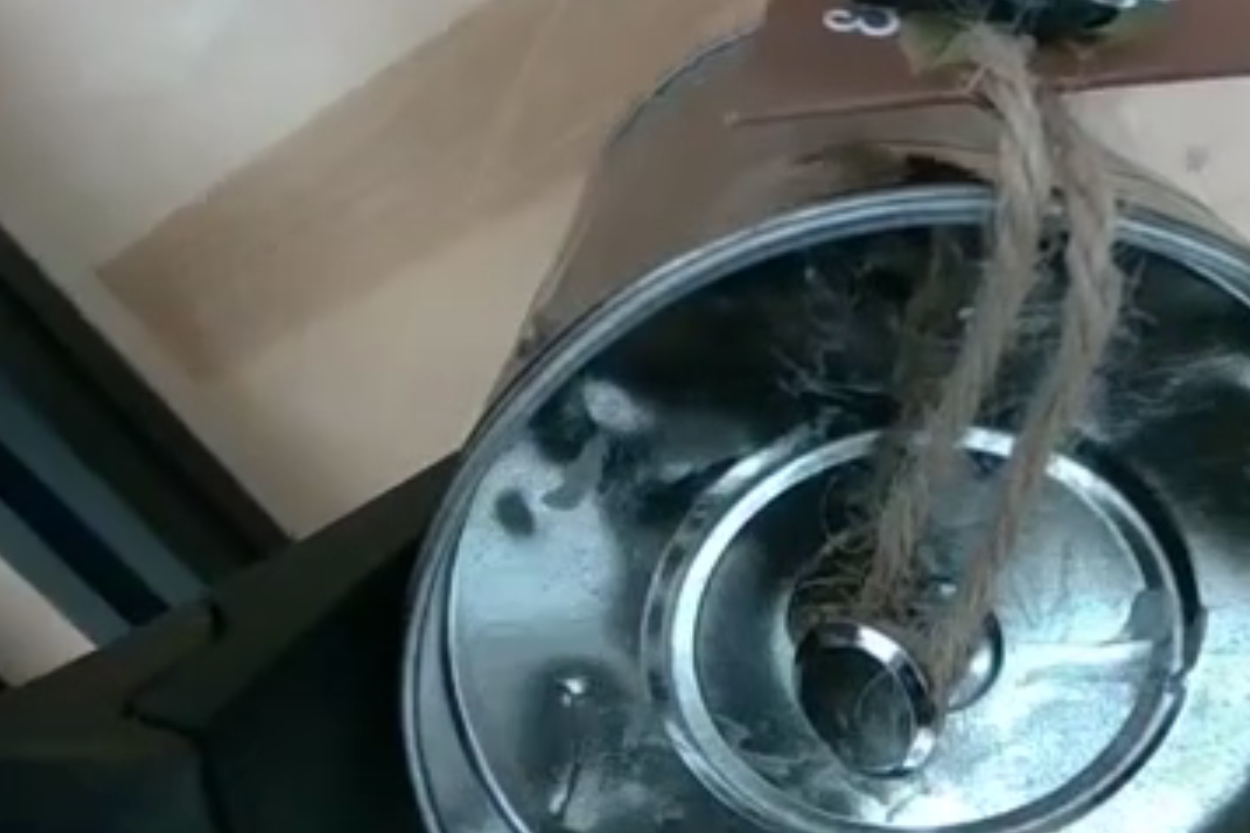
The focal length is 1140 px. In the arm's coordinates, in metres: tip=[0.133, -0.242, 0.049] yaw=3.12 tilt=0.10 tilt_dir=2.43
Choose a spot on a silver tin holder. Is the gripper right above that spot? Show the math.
Silver tin holder: pixel (943, 572)
Where the gripper would land: (881, 481)
Error right in the picture ≈ -0.002 m
Error up in the picture ≈ 0.015 m (measured in the arm's xy plane; from this camera angle, the point appears below the landing spot)
Picture right, in the arm's axes = (cos(yaw), sin(yaw)) = (cos(3.12), sin(3.12)) = (-1.000, 0.022)
Picture up, in the arm's axes = (-sin(yaw), cos(yaw)) = (-0.022, -1.000)
Move = error right · picture right + error up · picture up = -0.002 · (-1.000, 0.022) + 0.015 · (-0.022, -1.000) = (0.002, -0.015) m
Target = tip + move = (0.133, -0.242) + (0.002, -0.015) = (0.135, -0.257) m
Distance to move = √(0.002² + (-0.015)²) = 0.015 m
Lined up (within 0.02 m)? 0.015 < 0.02, so yes
